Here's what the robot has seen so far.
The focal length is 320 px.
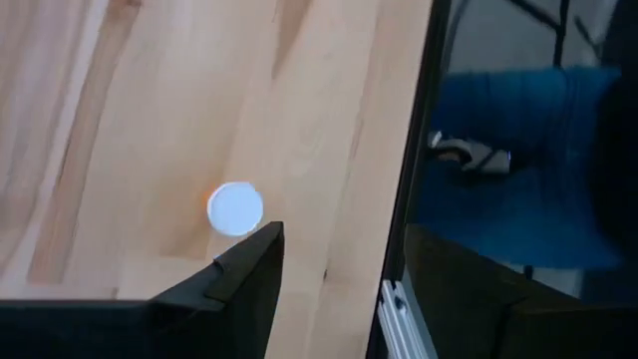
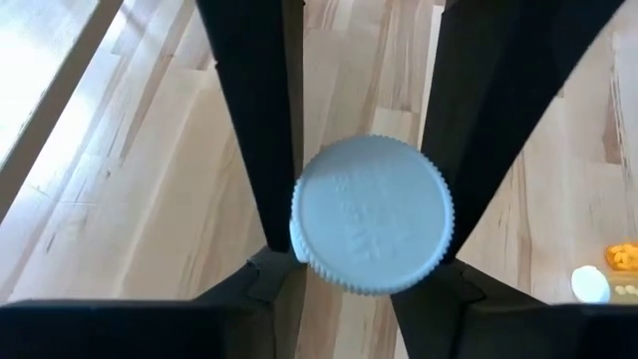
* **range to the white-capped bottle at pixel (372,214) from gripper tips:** 0.050 metres
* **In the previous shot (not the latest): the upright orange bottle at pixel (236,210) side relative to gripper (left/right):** left
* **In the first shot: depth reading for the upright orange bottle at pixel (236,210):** 0.160 metres
